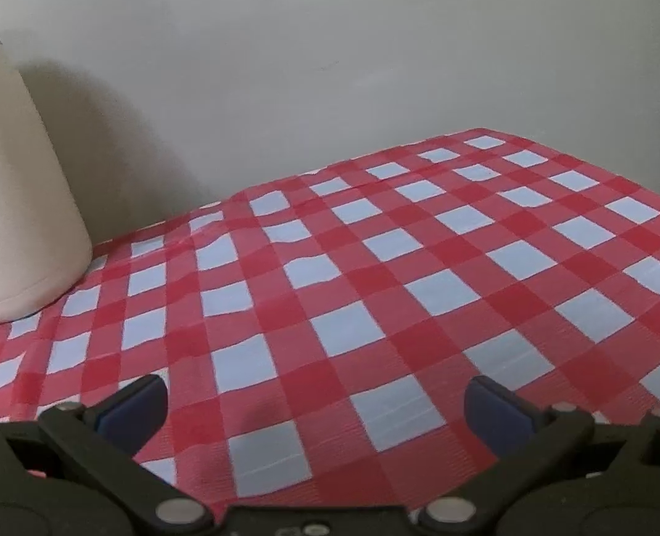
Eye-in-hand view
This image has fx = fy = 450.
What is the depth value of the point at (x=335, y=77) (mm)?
438

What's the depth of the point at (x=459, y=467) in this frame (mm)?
150

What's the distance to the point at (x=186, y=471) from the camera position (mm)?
170

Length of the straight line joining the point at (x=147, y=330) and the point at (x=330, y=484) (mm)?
160

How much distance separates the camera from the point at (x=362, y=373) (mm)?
203

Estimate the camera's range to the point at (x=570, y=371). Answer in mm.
175

